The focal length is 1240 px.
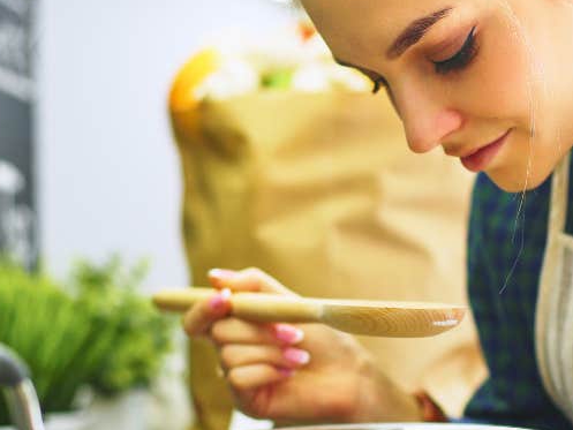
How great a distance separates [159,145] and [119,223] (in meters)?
0.15

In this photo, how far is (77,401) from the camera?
1516 millimetres

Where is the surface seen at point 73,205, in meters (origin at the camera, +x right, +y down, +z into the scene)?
(-0.35, -0.02, 2.05)

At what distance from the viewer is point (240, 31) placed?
60.1 inches

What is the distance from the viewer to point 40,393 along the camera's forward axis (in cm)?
144

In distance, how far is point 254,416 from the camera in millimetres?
1024

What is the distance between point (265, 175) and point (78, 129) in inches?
30.4

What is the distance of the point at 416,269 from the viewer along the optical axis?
1341 mm

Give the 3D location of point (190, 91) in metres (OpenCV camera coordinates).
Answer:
(-0.11, -0.14, 1.40)

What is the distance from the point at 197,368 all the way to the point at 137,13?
0.85m

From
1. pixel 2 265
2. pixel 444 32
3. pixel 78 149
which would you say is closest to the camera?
pixel 444 32

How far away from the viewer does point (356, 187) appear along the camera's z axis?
1357mm

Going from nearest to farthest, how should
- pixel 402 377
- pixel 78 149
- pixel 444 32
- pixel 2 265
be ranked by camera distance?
pixel 444 32, pixel 402 377, pixel 2 265, pixel 78 149

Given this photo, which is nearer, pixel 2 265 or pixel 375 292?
pixel 375 292

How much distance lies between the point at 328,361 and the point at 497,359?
0.57ft

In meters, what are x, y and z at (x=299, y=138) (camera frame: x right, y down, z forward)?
(0.01, -0.08, 1.36)

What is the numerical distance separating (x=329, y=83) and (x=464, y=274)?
259mm

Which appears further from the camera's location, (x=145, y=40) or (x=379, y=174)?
(x=145, y=40)

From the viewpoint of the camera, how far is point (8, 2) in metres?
1.86

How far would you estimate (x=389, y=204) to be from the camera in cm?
135

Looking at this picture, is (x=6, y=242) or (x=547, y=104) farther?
(x=6, y=242)

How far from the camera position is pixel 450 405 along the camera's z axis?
131cm

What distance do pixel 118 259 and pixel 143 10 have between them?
0.56 m
